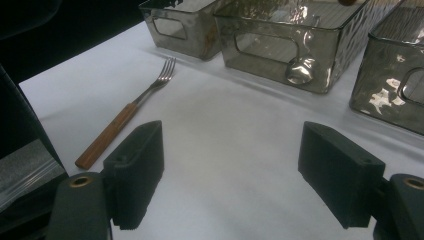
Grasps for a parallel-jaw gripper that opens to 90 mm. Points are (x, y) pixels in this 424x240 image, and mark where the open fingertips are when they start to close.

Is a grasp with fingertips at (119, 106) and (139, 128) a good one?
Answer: Yes

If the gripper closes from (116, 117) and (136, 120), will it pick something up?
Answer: Yes

